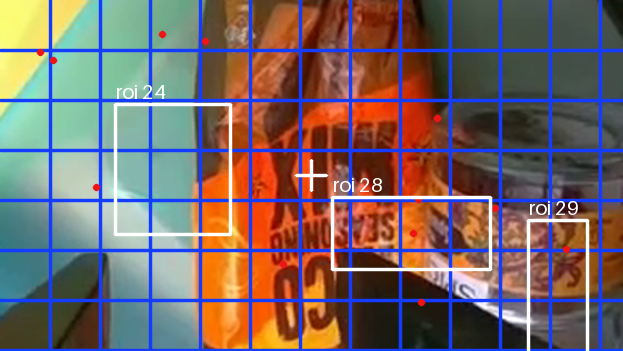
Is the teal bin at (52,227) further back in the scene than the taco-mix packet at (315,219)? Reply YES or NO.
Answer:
YES
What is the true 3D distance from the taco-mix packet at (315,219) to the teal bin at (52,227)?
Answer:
4.3 inches
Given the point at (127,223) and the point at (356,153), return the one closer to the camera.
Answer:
the point at (356,153)
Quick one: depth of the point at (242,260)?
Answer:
5.4 inches
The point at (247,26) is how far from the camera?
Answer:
5.2 inches
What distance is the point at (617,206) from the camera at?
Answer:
5.5 inches
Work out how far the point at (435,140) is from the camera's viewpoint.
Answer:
5.8 inches
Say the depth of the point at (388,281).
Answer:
4.0 inches
